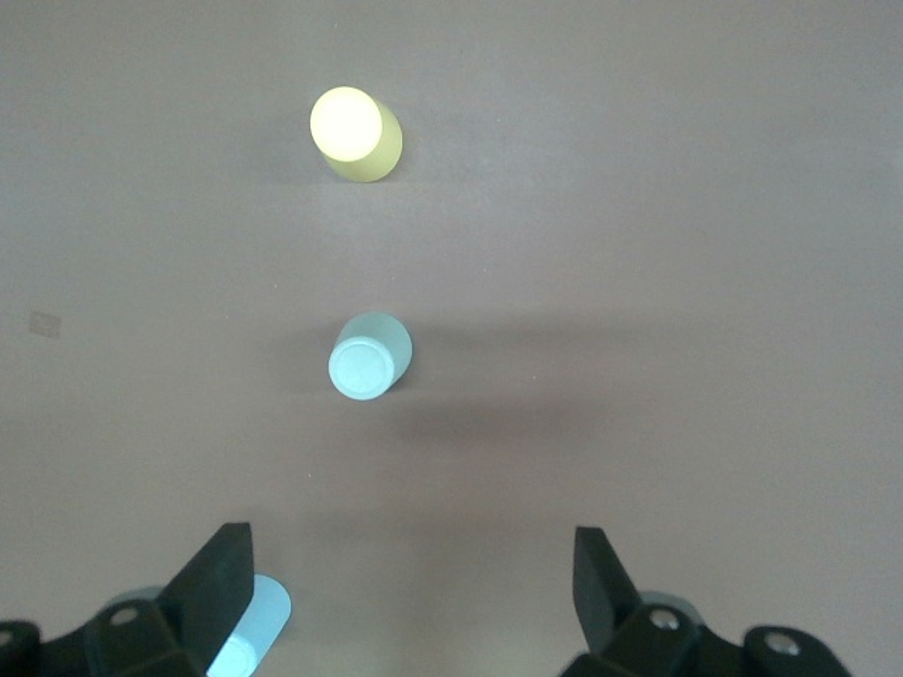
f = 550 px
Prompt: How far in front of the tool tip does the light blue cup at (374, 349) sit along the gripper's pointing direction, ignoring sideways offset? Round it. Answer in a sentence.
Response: Looking down the gripper's axis, the fingertips are behind the light blue cup at (374, 349) by 30 cm.

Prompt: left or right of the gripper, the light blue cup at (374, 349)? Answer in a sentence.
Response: Horizontally, the light blue cup at (374, 349) is offset from the gripper to the left.

